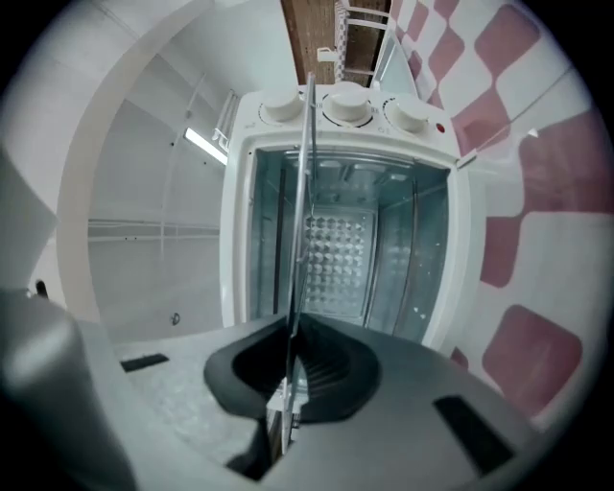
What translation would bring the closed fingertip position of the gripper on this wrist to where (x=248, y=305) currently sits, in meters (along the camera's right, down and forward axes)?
(-0.051, 0.015, 0.048)

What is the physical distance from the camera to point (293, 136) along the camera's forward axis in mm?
119

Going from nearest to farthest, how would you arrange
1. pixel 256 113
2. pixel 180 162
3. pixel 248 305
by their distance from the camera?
pixel 256 113
pixel 248 305
pixel 180 162

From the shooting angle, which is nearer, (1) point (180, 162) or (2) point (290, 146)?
(2) point (290, 146)

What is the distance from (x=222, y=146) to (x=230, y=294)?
126.74 inches

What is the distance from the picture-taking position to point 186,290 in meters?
2.578

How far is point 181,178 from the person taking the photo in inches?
84.11

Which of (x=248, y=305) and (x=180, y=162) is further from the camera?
(x=180, y=162)

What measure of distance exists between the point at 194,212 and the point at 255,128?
3366 mm

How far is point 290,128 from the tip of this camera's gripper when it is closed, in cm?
16.3

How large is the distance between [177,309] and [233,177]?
11.503 feet

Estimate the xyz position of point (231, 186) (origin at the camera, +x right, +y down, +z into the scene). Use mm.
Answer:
(-66, -58, 127)

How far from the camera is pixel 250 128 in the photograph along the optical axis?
0.381ft

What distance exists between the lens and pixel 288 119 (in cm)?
10.9

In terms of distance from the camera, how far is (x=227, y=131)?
227.6 centimetres

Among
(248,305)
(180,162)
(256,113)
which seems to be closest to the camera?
(256,113)

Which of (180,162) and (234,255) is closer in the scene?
(234,255)

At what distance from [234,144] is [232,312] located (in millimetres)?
172

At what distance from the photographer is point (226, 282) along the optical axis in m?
0.132

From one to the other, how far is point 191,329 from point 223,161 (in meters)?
3.759

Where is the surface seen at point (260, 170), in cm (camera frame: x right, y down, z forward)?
(-4.5, -8.7, 15.2)

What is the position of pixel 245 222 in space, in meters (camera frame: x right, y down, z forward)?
(-0.055, -0.023, 0.139)

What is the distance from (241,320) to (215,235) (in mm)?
3834

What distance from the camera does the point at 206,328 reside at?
3.119 m

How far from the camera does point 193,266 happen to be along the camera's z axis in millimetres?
2786
